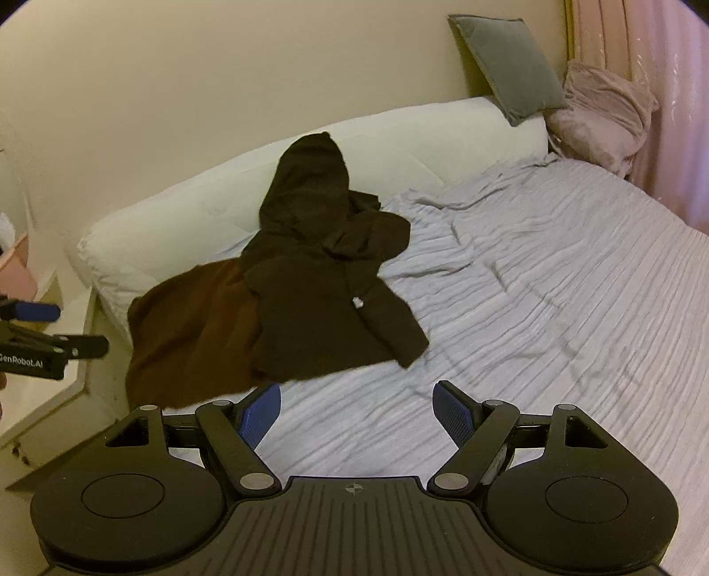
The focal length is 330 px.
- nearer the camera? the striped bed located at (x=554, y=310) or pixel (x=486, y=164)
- Of the striped bed located at (x=554, y=310) and pixel (x=486, y=164), nearest the camera position is the striped bed located at (x=554, y=310).
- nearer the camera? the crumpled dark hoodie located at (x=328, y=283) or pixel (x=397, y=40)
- Of the crumpled dark hoodie located at (x=328, y=283) and pixel (x=397, y=40), nearest the camera position is the crumpled dark hoodie located at (x=328, y=283).
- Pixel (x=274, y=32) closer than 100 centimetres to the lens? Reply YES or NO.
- YES
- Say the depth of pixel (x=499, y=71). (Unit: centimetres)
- From the lens, pixel (x=499, y=71) is about 68.1 centimetres away.
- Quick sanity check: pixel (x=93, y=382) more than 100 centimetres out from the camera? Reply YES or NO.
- NO
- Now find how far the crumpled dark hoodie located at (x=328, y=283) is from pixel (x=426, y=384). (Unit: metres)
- The estimated distance from the crumpled dark hoodie located at (x=328, y=283) to pixel (x=426, y=384) is 0.195 metres.
